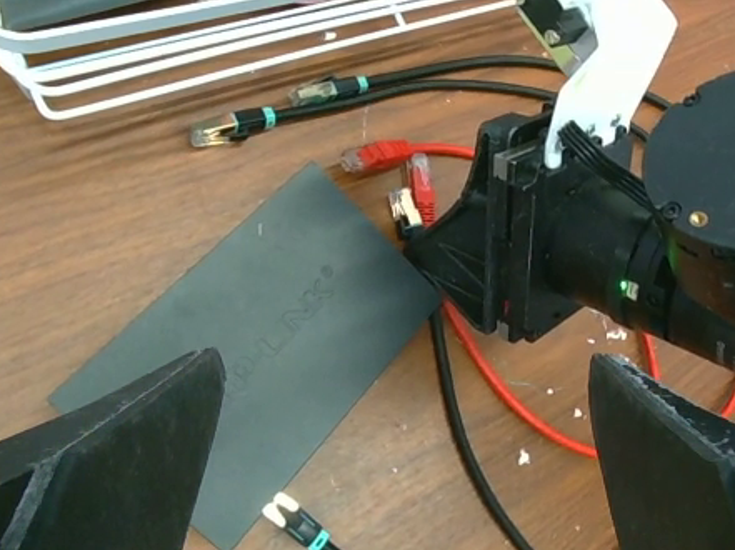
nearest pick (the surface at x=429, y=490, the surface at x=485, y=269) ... The surface at x=485, y=269
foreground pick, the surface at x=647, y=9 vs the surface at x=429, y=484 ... The surface at x=647, y=9
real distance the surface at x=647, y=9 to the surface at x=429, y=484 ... 9.9 in
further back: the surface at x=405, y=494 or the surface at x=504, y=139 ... The surface at x=405, y=494
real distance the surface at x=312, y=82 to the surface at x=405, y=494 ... 9.0 in
